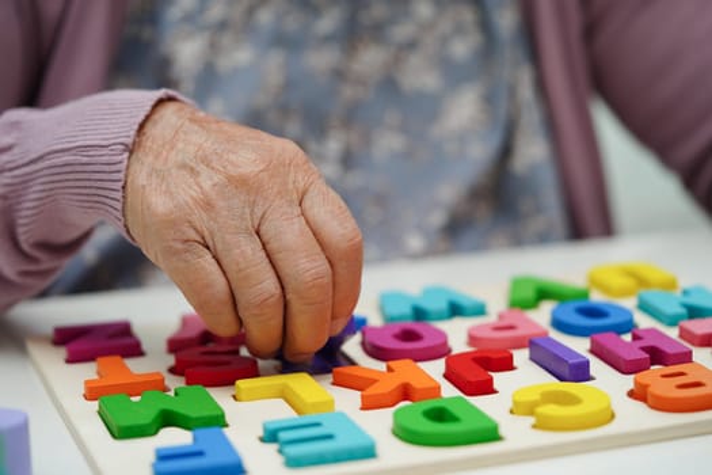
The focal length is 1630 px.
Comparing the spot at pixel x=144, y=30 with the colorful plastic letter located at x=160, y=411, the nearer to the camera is the colorful plastic letter located at x=160, y=411.
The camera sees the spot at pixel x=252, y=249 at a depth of 0.609 metres.
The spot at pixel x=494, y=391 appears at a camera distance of 0.597 metres.
